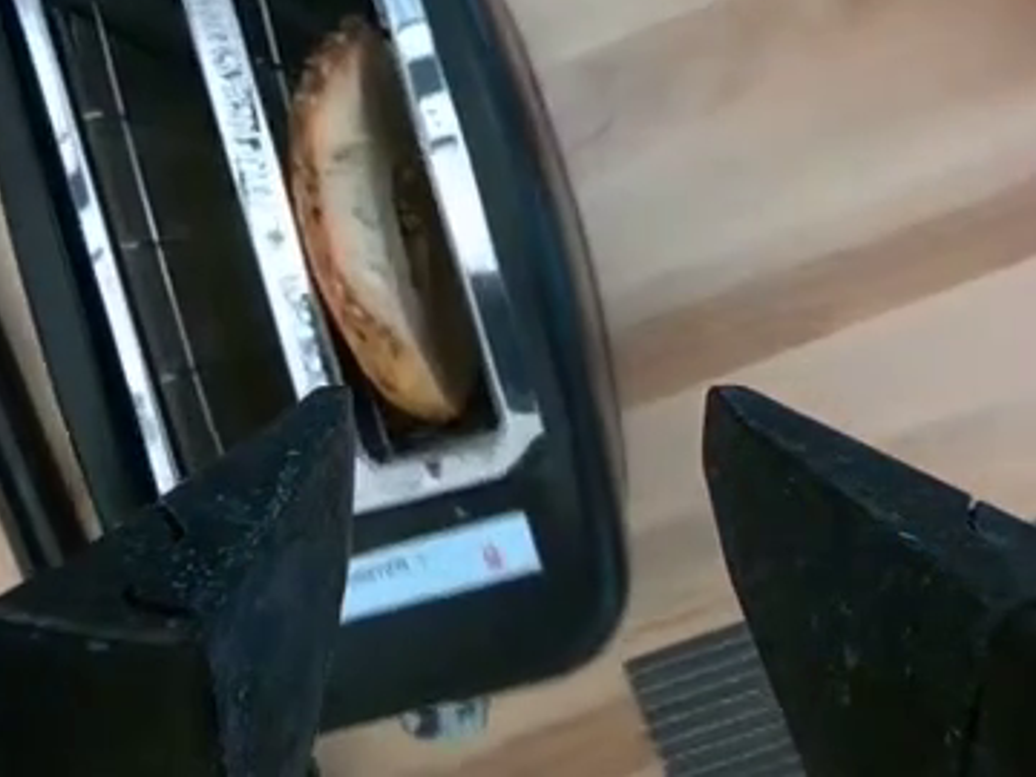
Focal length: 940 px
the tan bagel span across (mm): 29
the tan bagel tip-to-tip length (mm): 87
